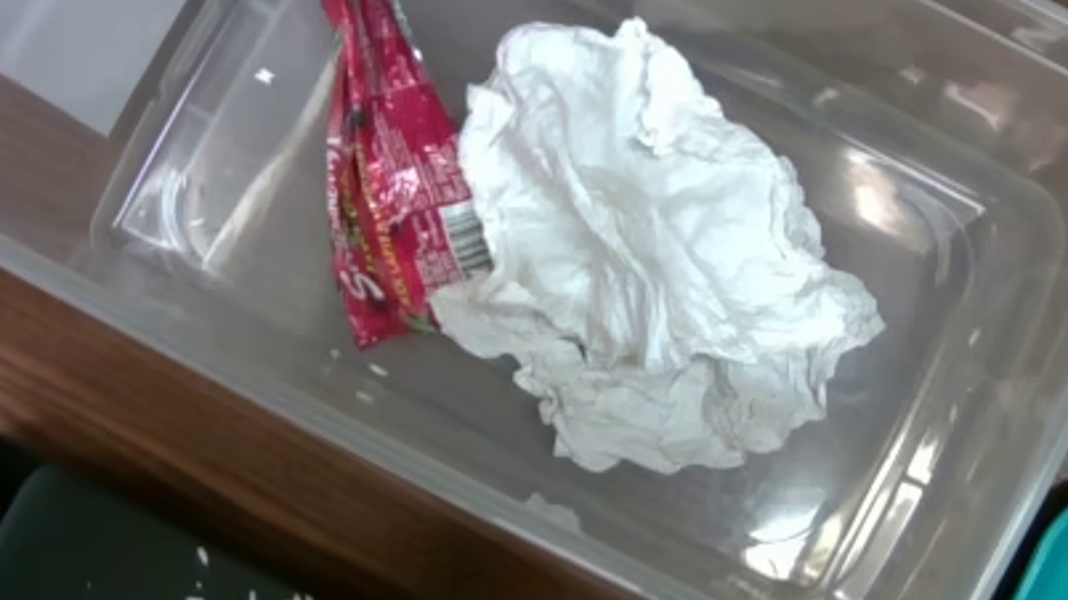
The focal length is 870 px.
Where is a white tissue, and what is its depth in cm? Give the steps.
Location: (662, 298)
Opposite edges: (471, 87), (788, 434)
Apparent span = √((788 - 471)² + (434 - 87)²) = 470 px
True span ≈ 16.3 cm
Depth = focal length · true span / apparent span = 870 · 16.3 / 470 = 30.2 cm
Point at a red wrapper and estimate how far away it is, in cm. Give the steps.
Location: (402, 213)
Opposite edges: (330, 146), (448, 117)
Apparent span = √((448 - 330)² + (146 - 117)²) = 122 px
True span ≈ 4.2 cm
Depth = focal length · true span / apparent span = 870 · 4.2 / 122 = 30.0 cm
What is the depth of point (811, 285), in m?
0.298
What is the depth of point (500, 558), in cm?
31.5
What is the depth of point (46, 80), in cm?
27.8
